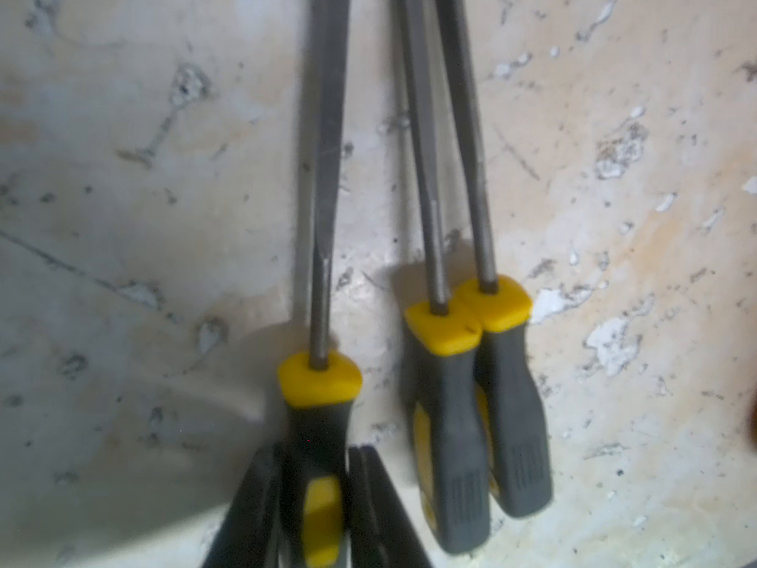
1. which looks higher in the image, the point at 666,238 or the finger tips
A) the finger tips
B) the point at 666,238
B
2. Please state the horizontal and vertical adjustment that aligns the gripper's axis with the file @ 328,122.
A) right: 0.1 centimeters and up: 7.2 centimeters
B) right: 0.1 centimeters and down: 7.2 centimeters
A
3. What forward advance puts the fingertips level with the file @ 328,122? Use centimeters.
1.2 centimeters
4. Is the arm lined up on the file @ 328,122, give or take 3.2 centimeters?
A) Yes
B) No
B
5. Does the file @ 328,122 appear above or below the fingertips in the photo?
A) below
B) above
B
